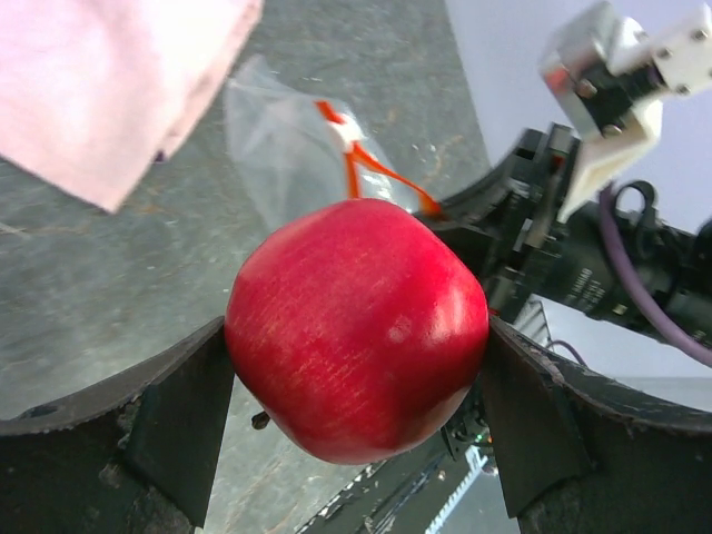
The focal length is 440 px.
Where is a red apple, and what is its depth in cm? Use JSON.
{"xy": [357, 327], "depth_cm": 10.4}
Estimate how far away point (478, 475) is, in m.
0.590
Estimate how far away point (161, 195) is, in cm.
33.2
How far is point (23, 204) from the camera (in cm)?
26.7
